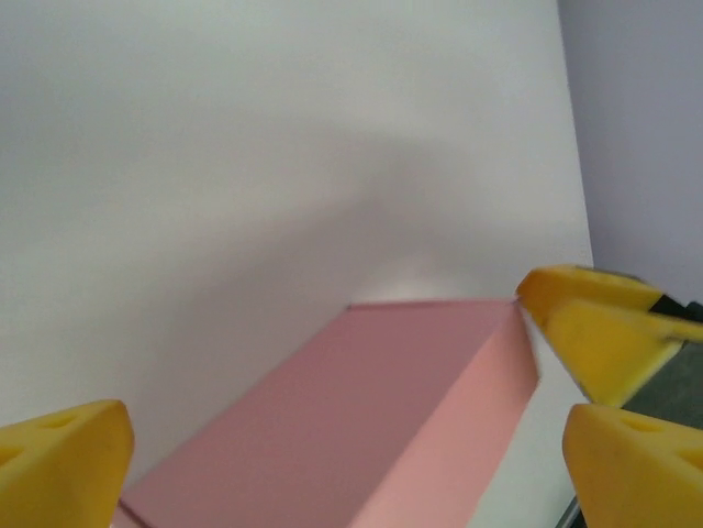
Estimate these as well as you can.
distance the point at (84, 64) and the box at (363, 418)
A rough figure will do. 17 centimetres
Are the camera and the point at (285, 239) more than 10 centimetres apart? yes
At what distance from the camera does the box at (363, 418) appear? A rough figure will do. 15 centimetres
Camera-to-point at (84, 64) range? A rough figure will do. 16 centimetres
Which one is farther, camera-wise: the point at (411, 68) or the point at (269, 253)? the point at (411, 68)
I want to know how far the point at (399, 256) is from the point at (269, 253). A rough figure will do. 11 centimetres
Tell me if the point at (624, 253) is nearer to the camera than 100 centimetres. yes
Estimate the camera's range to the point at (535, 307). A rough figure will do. 19 centimetres
